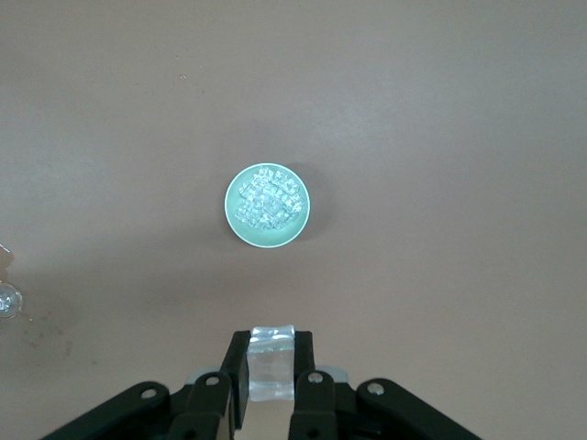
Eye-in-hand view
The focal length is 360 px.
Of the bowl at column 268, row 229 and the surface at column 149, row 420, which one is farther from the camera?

bowl at column 268, row 229

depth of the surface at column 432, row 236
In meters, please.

0.61

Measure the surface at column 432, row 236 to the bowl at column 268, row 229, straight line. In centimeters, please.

28

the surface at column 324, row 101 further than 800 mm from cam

no

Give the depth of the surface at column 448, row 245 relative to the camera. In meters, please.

0.62

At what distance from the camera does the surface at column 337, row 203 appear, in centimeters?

61

